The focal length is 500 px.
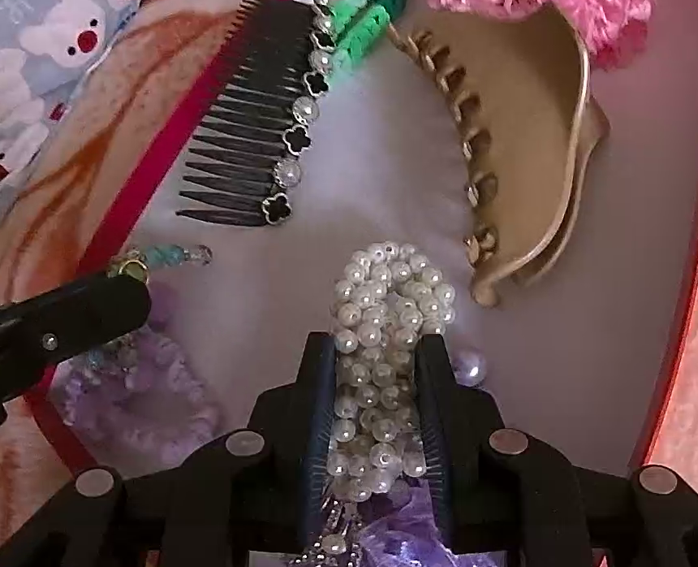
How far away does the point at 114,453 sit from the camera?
0.16 meters

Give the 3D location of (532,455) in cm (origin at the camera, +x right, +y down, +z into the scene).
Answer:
(3.1, 3.0, 7.8)

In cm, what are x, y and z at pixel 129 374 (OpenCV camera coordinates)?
(-7.8, 3.4, 16.5)

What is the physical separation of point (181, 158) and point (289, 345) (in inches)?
4.32

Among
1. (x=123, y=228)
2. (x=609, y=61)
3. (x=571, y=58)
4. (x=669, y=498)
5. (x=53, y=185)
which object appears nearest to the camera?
(x=669, y=498)

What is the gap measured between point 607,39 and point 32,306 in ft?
0.70

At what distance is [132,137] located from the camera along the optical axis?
0.27 meters

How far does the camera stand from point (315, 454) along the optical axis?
0.09 m

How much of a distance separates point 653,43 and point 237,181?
171 millimetres

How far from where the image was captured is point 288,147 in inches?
7.34

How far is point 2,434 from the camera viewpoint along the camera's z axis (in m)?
0.19

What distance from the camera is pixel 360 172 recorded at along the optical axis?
0.18m

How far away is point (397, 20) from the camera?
0.680ft

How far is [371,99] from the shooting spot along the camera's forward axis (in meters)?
0.20

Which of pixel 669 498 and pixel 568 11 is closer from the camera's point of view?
pixel 669 498

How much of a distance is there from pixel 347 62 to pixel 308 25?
0.03m

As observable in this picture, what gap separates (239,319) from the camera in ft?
0.58

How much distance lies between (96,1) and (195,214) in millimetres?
275

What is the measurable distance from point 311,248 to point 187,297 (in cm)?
5.6

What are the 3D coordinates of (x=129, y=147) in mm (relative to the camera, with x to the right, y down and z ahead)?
(-132, -78, 271)

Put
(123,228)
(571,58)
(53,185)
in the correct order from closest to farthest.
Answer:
(571,58), (123,228), (53,185)

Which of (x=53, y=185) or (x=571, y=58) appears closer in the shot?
(x=571, y=58)

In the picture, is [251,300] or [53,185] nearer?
[251,300]
